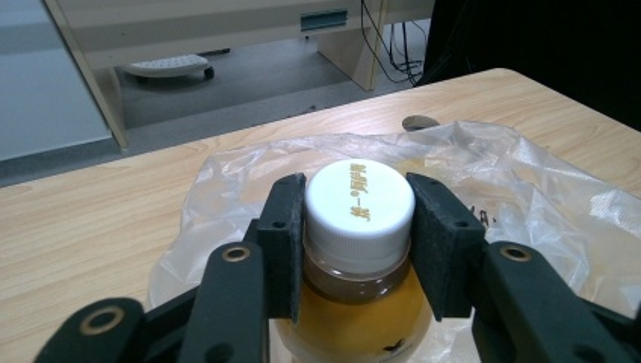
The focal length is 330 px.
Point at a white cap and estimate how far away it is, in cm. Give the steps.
Pixel: (359, 195)
Endpoints: (307, 216), (411, 216)
Apparent size = 411 − 307 = 104 px
Real size ≈ 2.8 cm
Distance from the camera = focal length × real size / apparent size = 330 × 2.8 / 104 = 8.9 cm
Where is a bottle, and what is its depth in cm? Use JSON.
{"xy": [366, 312], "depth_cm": 9.1}
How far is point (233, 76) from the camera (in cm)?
177.5
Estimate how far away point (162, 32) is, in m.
1.137
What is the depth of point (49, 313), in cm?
22.8
